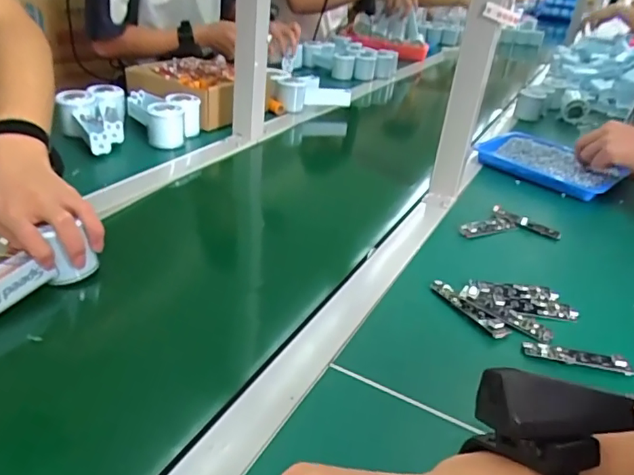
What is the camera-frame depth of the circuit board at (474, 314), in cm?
52.1
